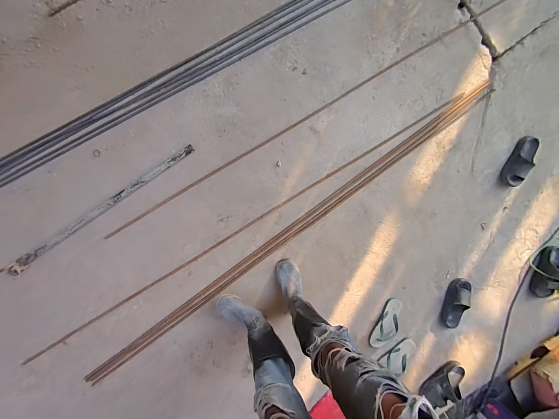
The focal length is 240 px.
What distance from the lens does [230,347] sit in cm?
120.4

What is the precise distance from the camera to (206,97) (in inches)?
40.59

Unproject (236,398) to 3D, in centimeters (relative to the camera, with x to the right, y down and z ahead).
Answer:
(-22.4, 98.3, 123.9)

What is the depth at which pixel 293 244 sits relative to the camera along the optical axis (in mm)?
1156

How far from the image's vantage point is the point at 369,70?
108.8 cm

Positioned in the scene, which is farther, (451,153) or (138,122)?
(451,153)

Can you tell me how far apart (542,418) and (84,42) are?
9.446 ft

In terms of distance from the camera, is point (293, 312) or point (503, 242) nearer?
point (293, 312)

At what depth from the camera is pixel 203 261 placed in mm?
1121

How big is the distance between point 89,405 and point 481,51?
260.0 cm

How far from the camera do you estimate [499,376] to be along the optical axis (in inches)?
54.16

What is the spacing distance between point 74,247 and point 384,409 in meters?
1.291

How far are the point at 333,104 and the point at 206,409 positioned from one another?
164.4 centimetres

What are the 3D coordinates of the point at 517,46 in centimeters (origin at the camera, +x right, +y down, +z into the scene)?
(119.4, -81.6, 119.6)

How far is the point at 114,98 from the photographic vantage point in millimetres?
1039

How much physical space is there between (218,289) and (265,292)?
22.7cm

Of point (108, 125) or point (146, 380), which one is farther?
point (146, 380)

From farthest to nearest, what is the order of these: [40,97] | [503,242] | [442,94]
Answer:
[503,242] > [442,94] > [40,97]

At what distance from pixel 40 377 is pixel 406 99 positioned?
2213mm

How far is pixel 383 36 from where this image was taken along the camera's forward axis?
108.0cm

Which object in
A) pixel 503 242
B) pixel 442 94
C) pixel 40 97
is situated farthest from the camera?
pixel 503 242

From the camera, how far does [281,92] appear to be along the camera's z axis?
104.7 cm

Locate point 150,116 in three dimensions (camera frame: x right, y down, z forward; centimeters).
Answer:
(-55.3, -39.7, 101.9)
